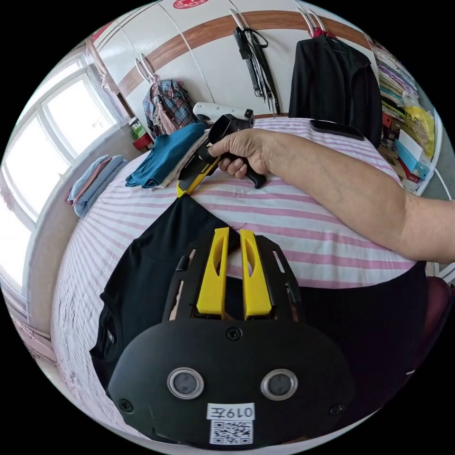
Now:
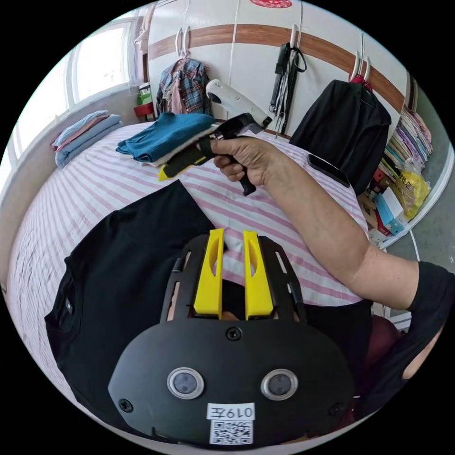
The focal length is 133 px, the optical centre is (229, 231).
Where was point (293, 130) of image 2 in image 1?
[287, 105]
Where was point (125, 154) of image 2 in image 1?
[134, 186]
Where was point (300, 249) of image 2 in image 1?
[331, 223]
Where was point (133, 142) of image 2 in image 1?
[138, 173]
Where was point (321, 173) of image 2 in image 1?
[329, 134]
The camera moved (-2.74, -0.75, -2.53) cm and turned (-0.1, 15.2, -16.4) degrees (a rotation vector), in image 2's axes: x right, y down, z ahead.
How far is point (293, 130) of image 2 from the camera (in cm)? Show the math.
Same point in image 1: (287, 105)
Lens distortion: too large to triangulate
Estimated depth: about 117.0 cm
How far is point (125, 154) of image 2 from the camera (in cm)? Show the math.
Same point in image 1: (134, 186)
Lens distortion: too large to triangulate
Estimated depth: about 45.1 cm
